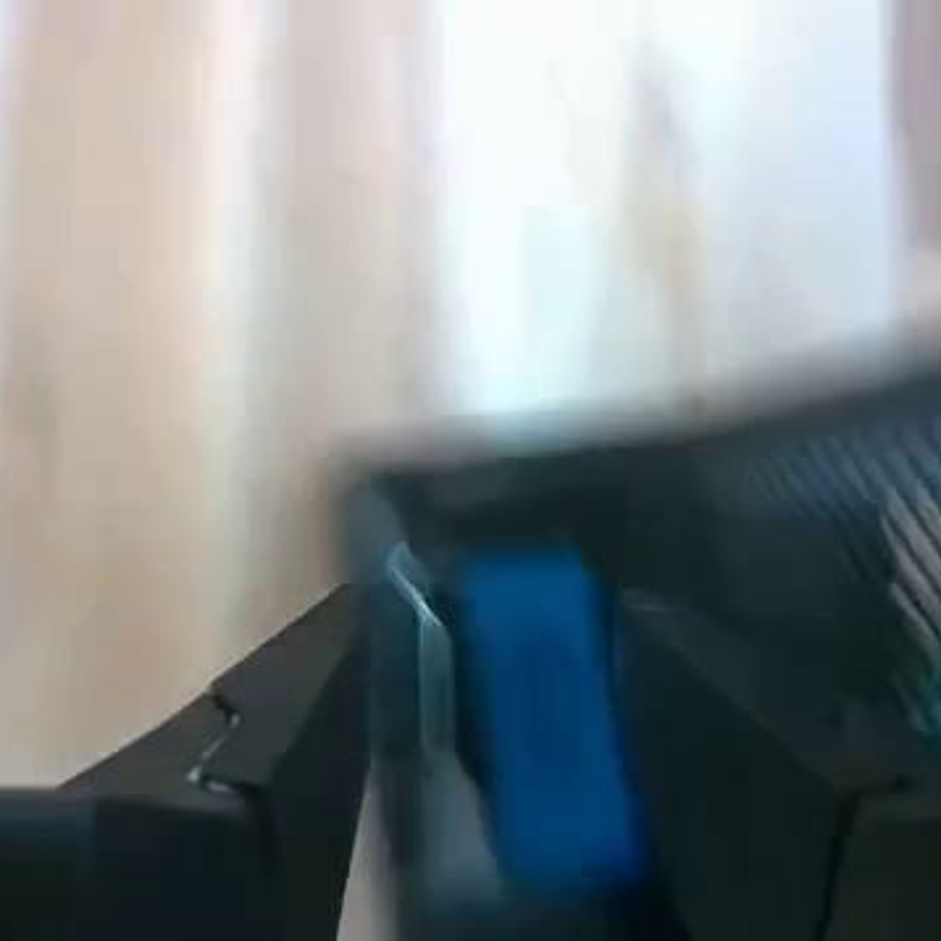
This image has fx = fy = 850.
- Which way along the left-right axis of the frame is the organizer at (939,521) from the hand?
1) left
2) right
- 2
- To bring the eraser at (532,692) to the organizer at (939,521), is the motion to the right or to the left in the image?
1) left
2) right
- 2
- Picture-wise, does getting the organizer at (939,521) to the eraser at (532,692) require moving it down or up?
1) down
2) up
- 1
